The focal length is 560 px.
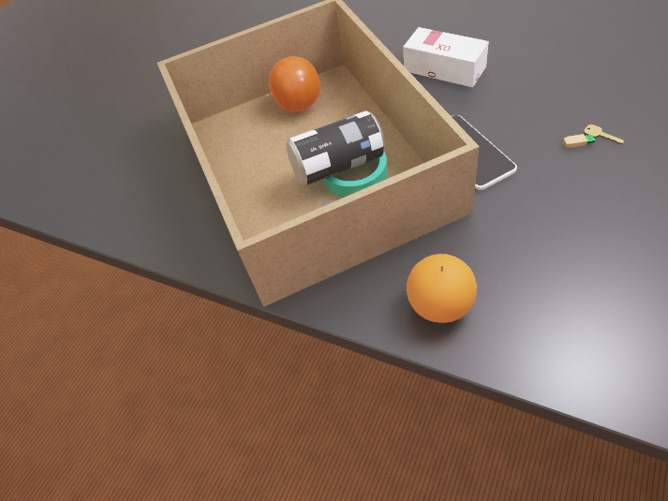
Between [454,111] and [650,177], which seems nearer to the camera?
[650,177]

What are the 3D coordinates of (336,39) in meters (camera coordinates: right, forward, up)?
(0.005, 0.922, 0.350)

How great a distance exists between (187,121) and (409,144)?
1.044 ft

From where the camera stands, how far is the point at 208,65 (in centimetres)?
86.0

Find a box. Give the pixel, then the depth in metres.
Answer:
(445, 56), 0.868 metres

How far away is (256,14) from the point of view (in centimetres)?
110.2

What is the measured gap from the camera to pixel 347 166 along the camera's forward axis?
2.450ft

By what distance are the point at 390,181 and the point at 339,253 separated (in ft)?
0.367

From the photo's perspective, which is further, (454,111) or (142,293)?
(142,293)

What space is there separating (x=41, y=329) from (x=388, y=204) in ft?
5.225

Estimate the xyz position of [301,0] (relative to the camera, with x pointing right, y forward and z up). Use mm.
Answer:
(-66, 1110, 500)

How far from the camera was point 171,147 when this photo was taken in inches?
35.38

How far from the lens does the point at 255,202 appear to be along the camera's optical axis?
798 mm

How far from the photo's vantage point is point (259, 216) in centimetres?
78.1

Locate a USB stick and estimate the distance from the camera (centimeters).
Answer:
(578, 140), 77.6 centimeters

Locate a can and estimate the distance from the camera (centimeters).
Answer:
(335, 147), 72.6 centimeters

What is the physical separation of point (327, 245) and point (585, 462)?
1086 mm

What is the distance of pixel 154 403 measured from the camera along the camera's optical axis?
1.622m

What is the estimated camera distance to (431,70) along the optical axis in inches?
35.53

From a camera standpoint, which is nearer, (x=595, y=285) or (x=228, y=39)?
(x=595, y=285)
